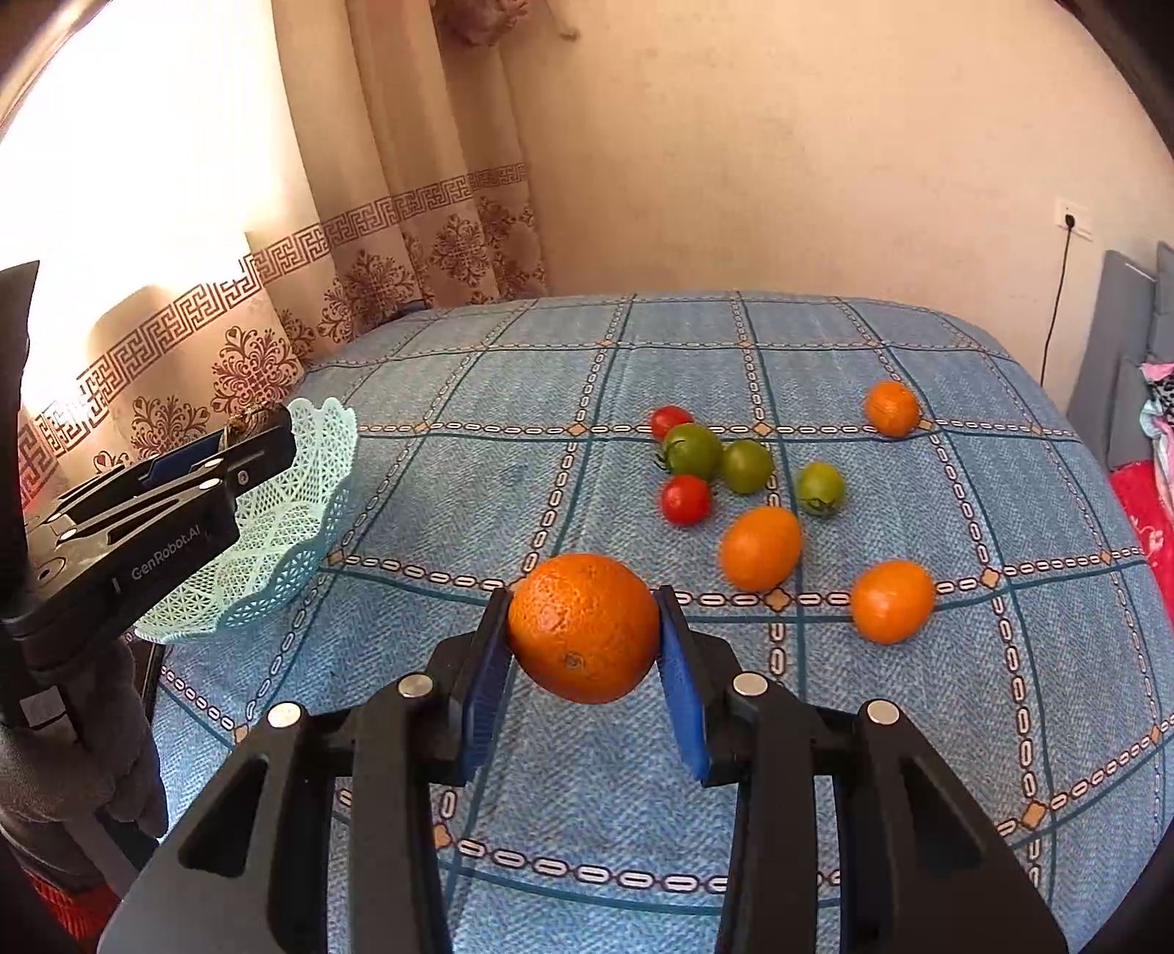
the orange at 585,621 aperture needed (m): 0.03
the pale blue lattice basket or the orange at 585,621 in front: orange
